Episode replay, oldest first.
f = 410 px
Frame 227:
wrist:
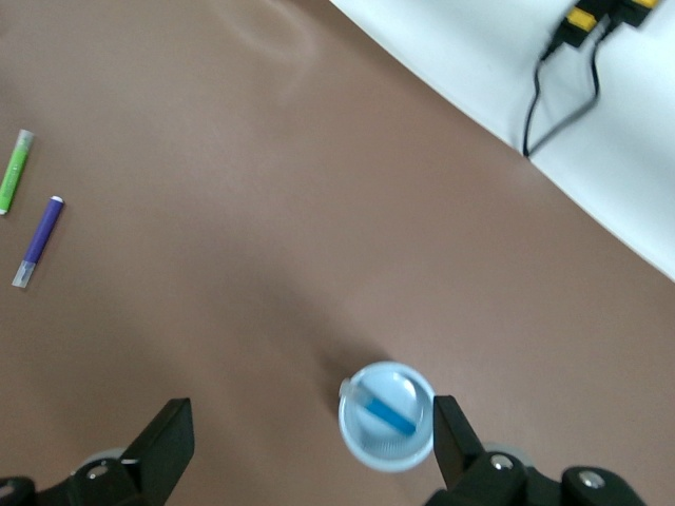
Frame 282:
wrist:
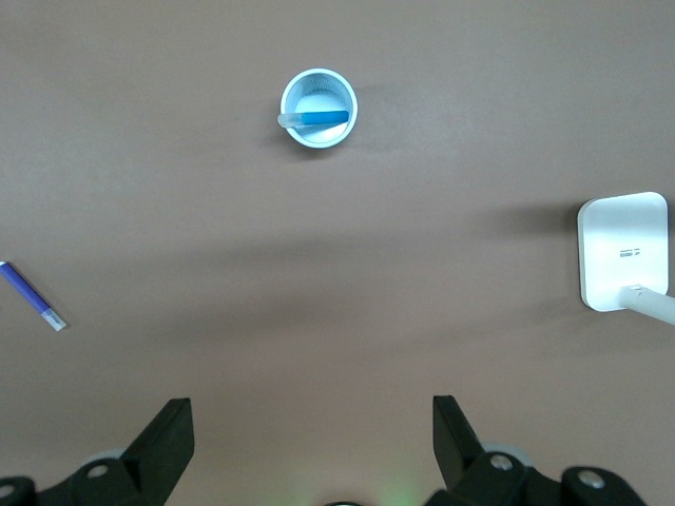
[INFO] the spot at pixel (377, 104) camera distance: 566mm
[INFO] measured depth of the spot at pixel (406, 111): 567mm
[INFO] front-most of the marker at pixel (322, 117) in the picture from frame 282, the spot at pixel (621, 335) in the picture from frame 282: The marker at pixel (322, 117) in the picture from frame 282
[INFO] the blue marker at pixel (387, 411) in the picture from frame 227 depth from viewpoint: 401mm
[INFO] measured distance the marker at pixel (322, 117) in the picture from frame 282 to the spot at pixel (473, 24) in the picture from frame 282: 245mm
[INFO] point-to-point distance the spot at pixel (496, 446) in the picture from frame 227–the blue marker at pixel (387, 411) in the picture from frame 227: 130mm
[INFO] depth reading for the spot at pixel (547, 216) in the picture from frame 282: 591mm
